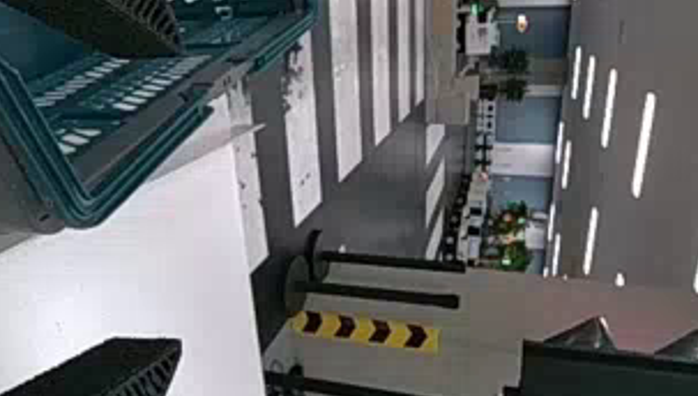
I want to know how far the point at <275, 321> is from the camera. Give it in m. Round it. 2.5 meters, roughly.
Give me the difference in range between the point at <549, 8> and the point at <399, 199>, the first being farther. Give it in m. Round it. It's 7.4 meters deeper.
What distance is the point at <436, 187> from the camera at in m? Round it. I'd say 8.1 meters.
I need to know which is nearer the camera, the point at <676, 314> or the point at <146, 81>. The point at <146, 81> is closer to the camera.
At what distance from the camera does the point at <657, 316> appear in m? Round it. Somewhere near 2.6 meters.
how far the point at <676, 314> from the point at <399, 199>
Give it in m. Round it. roughly 3.1 meters
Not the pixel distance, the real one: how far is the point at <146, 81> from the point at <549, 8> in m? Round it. Around 14.4 meters.
